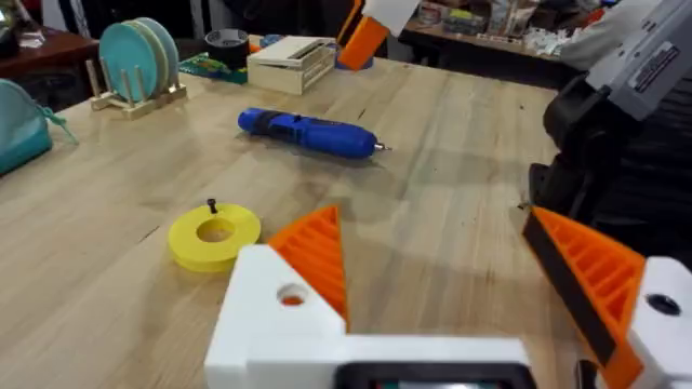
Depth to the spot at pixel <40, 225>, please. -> Approx. 405 mm.
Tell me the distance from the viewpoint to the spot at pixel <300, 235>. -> Approx. 167 mm.
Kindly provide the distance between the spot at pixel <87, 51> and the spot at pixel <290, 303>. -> Approx. 1381 mm.
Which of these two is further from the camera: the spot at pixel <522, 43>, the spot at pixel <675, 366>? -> The spot at pixel <522, 43>.
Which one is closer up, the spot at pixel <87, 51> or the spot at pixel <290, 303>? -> The spot at pixel <290, 303>.
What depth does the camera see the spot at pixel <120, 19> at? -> Approx. 2009 mm.
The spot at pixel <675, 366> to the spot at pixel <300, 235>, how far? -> Approx. 133 mm.
